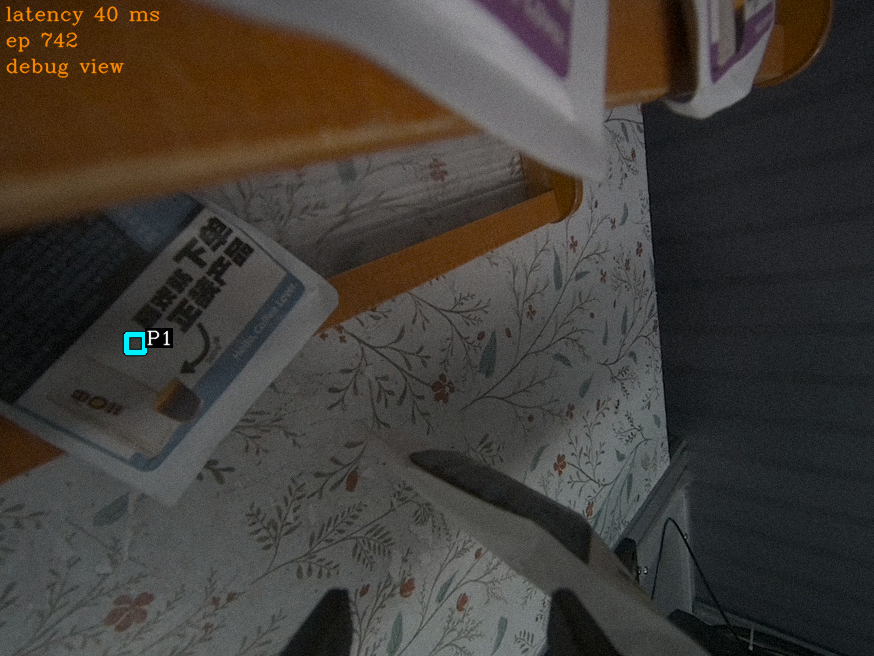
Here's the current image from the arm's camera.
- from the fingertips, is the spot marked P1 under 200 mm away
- yep
